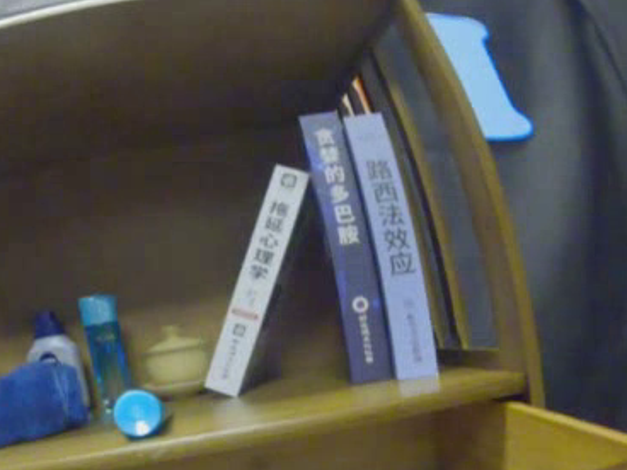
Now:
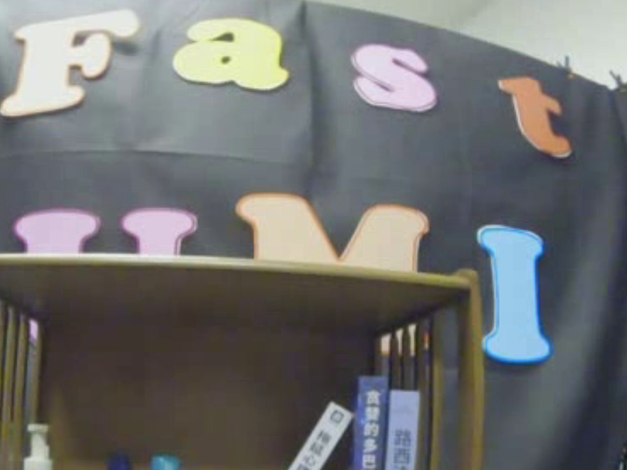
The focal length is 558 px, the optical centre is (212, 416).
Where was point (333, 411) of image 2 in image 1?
[281, 175]
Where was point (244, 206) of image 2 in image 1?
hidden
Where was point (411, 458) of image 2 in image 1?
[400, 198]
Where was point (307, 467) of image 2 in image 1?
[268, 251]
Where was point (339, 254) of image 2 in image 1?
hidden
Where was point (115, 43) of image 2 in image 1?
out of view
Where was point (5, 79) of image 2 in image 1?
out of view
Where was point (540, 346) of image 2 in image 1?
[521, 123]
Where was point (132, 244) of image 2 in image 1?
hidden
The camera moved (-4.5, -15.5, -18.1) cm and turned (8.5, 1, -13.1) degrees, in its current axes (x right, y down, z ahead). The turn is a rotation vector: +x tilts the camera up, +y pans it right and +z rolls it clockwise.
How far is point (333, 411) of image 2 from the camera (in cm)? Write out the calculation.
Match in image 1: (281, 175)
Lens distortion: too large to triangulate
Depth by eye ≈ 69.3 cm
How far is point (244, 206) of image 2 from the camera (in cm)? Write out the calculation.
Match in image 1: hidden, so can't triangulate
Depth by eye ≈ 94.7 cm
